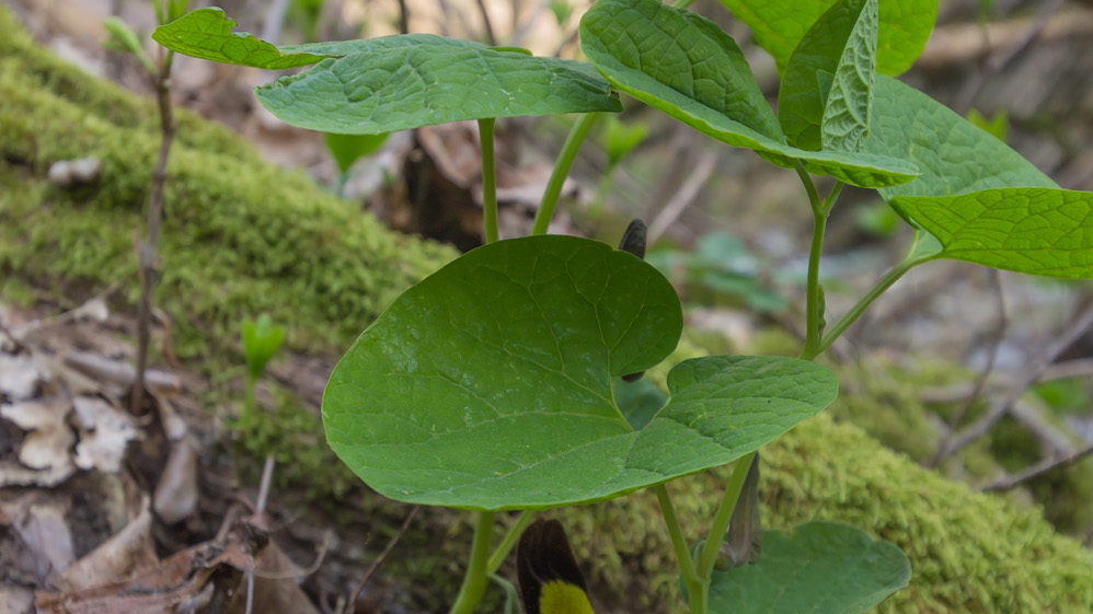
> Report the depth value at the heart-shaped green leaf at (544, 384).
It's 27.5 cm away.
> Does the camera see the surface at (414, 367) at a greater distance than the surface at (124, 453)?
nope
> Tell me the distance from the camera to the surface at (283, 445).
It's 41.2 cm away.
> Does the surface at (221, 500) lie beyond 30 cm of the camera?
yep
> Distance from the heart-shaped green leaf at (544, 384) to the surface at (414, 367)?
That's roughly 2.8 cm.
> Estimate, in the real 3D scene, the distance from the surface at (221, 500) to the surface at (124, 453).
roughly 3.2 cm
